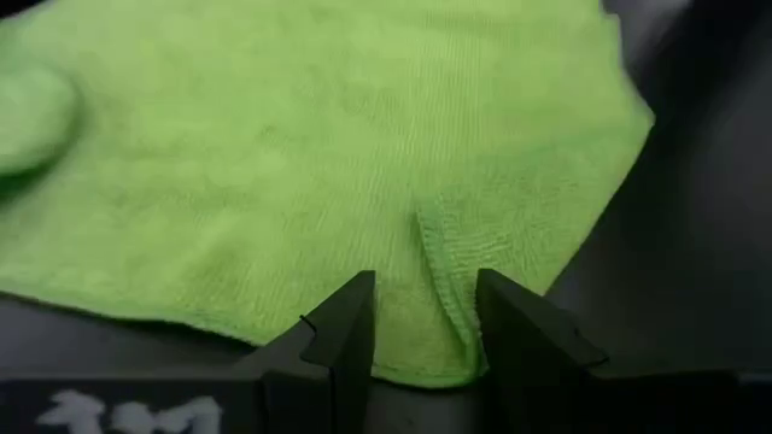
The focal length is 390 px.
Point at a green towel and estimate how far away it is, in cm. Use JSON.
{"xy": [304, 142], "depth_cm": 14.7}
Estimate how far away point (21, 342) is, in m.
0.103
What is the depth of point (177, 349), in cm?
10.4
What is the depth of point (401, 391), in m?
0.098
